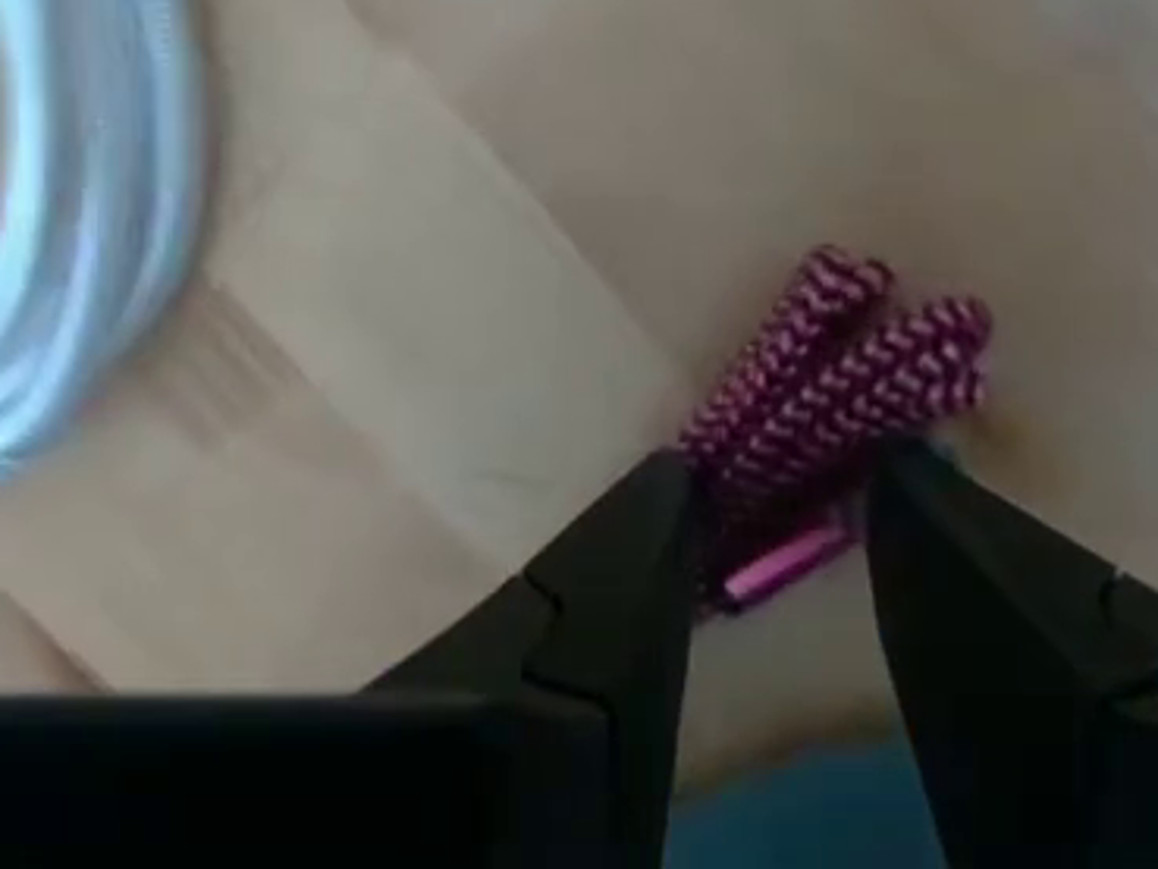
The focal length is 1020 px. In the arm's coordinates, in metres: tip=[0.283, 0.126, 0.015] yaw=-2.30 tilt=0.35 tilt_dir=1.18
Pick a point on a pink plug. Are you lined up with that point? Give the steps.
Pink plug: pixel (786, 566)
Going straight down, the gripper lands at: (787, 455)
Gap right in the picture ≈ 0.001 m
Gap up in the picture ≈ -0.014 m
Picture right, in the arm's axes = (cos(yaw), sin(yaw)) = (cos(-2.30), sin(-2.30)) = (-0.666, -0.746)
Picture up, in the arm's axes = (-sin(yaw), cos(yaw)) = (0.746, -0.666)
Move = gap right × picture right + gap up × picture up = 0.001 × (-0.666, -0.746) + (-0.014) × (0.746, -0.666) = (-0.011, 0.009) m
Target = tip + move = (0.283, 0.126) + (-0.011, 0.009) = (0.272, 0.135) m
Distance to move = √((-0.011)² + 0.009²) = 0.014 m
Lined up (within 0.02 m)? 0.014 < 0.02, so yes
